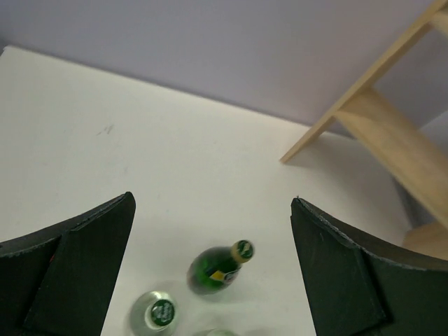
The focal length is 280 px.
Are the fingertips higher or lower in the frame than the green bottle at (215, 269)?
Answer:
Higher
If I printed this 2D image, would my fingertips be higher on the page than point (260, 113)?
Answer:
No
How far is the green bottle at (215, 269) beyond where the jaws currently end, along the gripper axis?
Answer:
Around 6.1 centimetres
